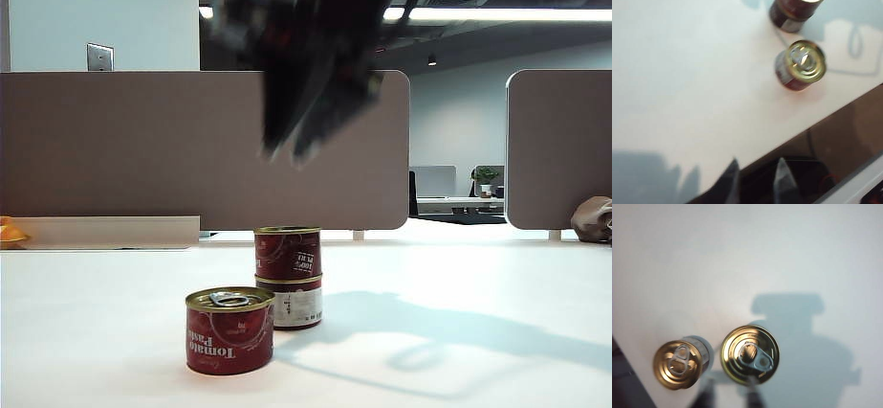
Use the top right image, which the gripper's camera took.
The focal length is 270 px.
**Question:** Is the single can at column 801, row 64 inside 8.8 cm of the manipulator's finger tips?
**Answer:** No

